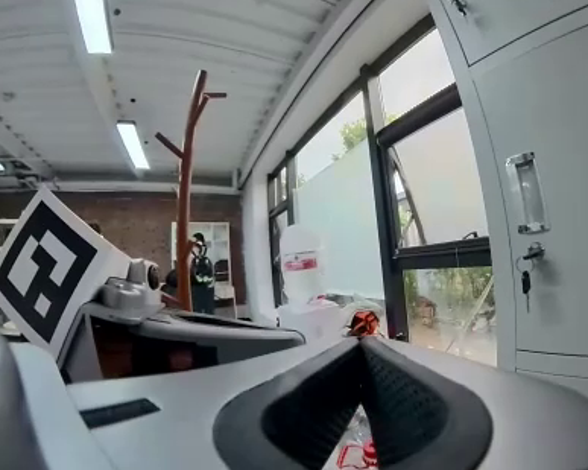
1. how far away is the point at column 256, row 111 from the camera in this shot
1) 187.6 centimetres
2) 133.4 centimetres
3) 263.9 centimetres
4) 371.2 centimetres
3) 263.9 centimetres
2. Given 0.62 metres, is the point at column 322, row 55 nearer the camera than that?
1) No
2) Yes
1) No
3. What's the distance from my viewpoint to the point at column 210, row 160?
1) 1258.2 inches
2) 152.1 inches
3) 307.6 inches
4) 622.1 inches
2) 152.1 inches
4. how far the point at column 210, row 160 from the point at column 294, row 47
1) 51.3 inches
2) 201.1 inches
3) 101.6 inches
3) 101.6 inches
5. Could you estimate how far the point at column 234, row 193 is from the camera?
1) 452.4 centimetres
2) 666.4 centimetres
1) 452.4 centimetres
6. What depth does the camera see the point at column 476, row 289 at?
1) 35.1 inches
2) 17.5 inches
1) 35.1 inches
